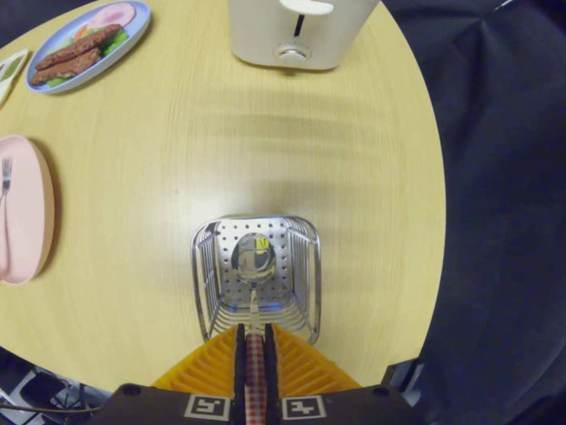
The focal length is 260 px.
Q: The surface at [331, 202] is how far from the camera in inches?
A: 10.6
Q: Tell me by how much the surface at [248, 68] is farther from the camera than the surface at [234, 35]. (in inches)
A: 2.5
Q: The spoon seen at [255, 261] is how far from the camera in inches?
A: 9.3
